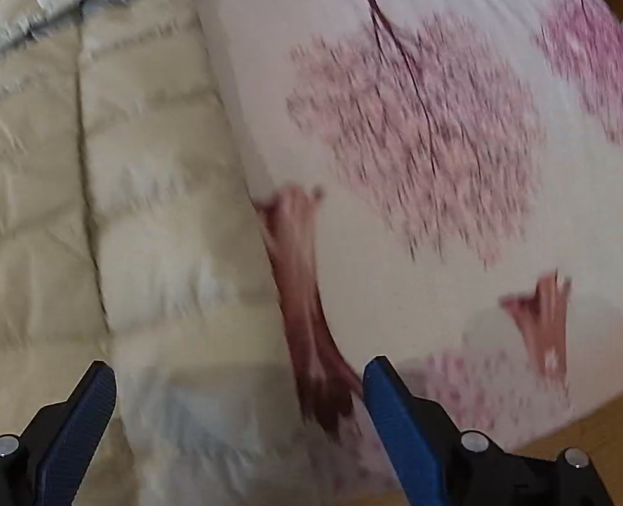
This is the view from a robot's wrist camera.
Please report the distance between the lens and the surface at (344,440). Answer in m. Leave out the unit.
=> 0.144
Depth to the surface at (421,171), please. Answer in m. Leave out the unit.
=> 0.171
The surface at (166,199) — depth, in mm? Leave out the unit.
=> 138
